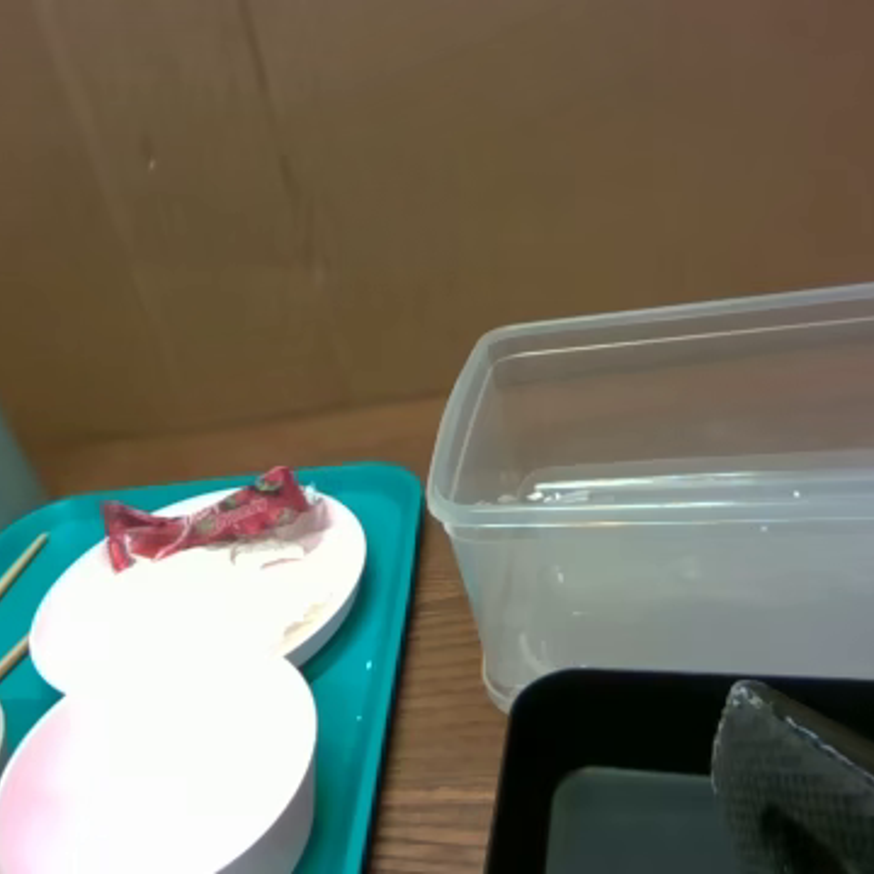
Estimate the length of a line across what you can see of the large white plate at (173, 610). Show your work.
Real size ≈ 17.8 cm
Edge pixels: (31, 639), (361, 570)
Apparent size = √((361 − 31)² + (639 − 570)²) = 337 px
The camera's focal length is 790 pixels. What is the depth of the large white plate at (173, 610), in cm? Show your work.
Distance = focal length × real size ÷ apparent size = 790 × 17.8 ÷ 337 = 41.7 cm
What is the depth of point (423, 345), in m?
0.61
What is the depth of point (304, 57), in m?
0.52
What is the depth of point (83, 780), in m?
0.31
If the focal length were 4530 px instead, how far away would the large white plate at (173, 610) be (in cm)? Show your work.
Distance = focal length × real size ÷ apparent size = 4530 × 17.8 ÷ 337 = 239.3 cm
